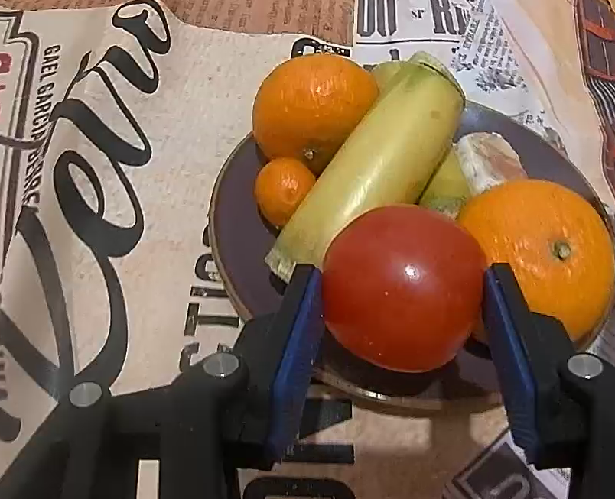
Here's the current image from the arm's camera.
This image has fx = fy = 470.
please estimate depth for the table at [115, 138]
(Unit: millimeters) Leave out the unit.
239
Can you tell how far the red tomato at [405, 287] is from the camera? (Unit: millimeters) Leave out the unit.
112
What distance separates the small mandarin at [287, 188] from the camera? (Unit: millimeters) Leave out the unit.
198
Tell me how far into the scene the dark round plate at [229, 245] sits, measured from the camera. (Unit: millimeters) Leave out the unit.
196
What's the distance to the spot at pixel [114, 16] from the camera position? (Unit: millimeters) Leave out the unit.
279
